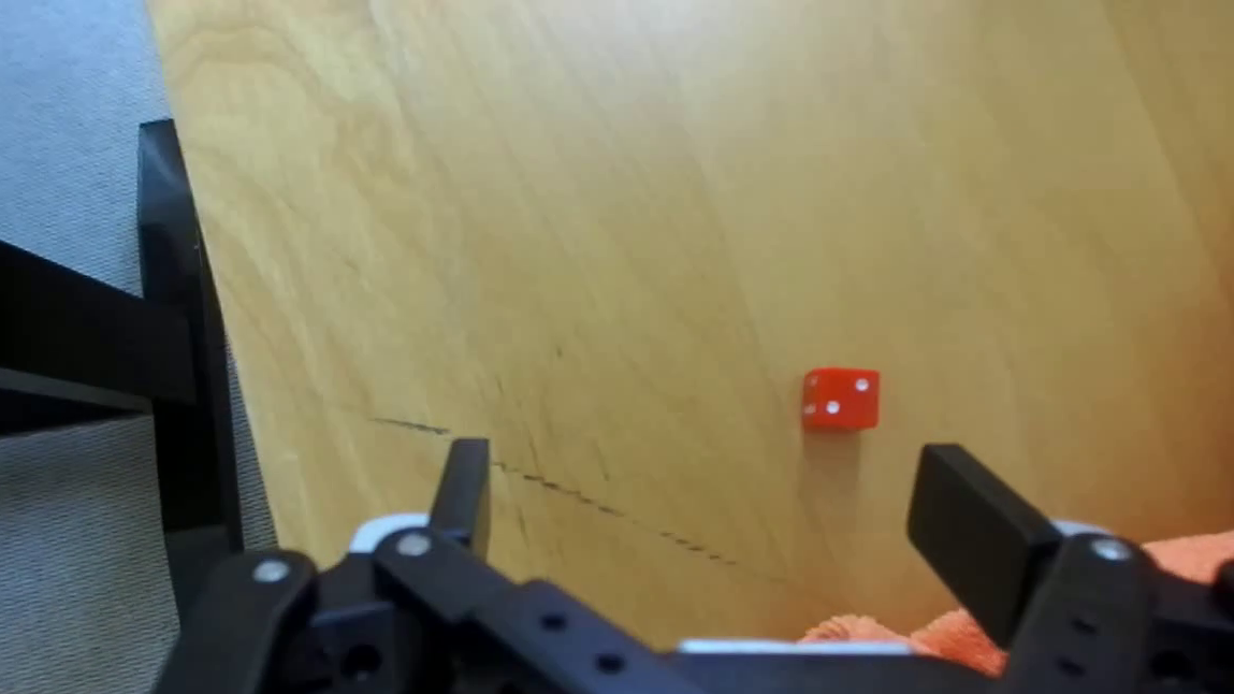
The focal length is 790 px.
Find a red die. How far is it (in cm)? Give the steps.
Location: (840, 406)
Edges: (840, 369), (840, 429)
Size in the image = 429 - 369 = 60 px
Physical size ~ 1.5 cm
Depth = focal length * physical size / size in the image = 790 * 1.5 / 60 = 19.8 cm
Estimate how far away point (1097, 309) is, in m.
0.21
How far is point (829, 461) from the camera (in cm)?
21.2
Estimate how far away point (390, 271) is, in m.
0.22
